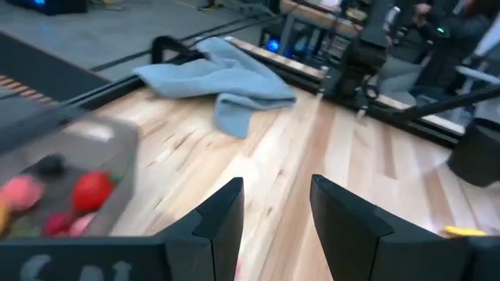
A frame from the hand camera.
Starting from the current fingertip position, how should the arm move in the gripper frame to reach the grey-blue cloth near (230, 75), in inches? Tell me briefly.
Approximately 2.3 inches left, 0.4 inches up and 16.9 inches forward.
